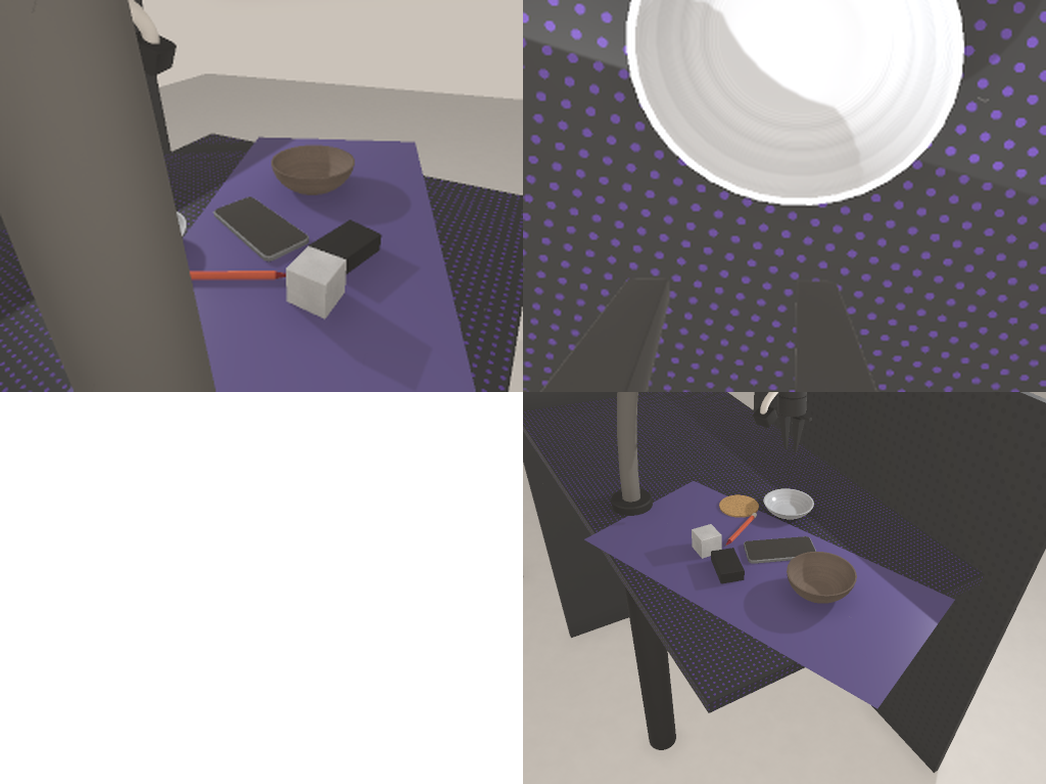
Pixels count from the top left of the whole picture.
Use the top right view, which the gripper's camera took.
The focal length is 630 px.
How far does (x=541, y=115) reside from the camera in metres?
0.27

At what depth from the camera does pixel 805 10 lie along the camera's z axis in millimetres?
226

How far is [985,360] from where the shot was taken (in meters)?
0.31

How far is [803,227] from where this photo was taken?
28.2 cm

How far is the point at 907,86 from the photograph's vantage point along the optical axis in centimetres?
22.9

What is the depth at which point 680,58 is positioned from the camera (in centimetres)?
23.2

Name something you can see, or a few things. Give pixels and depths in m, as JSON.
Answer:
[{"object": "bowl", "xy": [795, 43], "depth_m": 0.233}]

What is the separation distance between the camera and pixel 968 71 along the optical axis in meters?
0.24

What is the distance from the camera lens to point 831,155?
24.5cm
